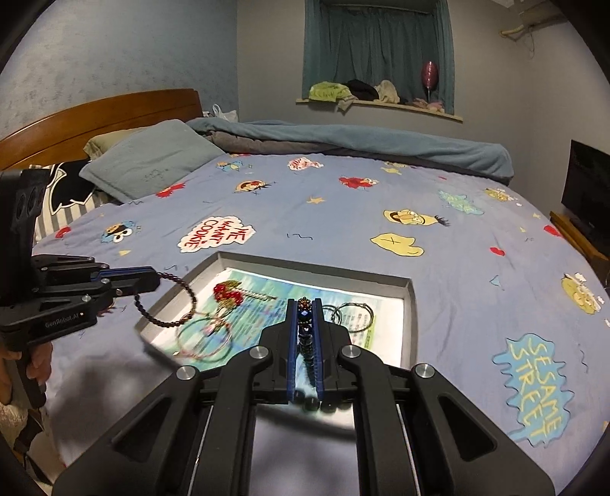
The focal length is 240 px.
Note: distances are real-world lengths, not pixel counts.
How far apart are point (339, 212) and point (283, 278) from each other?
0.855 ft

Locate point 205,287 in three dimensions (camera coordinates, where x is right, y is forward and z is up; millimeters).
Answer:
(-146, 333, -56)

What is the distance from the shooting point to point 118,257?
399mm

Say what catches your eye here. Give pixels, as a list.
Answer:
- blue bead bracelet [306, 328]
- thin wire hoop [204, 338]

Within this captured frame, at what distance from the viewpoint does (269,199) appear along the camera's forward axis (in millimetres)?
619

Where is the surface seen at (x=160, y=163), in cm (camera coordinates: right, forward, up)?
(-60.4, 82.1, 37.1)

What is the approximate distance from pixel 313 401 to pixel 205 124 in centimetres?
150.5

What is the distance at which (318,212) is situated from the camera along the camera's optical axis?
539mm

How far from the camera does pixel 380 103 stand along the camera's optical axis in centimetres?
177.6

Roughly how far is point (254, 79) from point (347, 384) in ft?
8.659

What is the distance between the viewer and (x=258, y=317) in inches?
10.97

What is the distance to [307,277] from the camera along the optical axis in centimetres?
32.0

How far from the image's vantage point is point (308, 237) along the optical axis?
1.442 ft

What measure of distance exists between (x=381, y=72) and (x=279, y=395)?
2921mm

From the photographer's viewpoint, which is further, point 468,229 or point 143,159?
point 143,159

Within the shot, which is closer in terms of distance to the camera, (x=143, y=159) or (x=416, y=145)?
(x=143, y=159)

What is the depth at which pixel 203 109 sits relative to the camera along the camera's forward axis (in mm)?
1626

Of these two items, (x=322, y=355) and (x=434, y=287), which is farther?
(x=434, y=287)
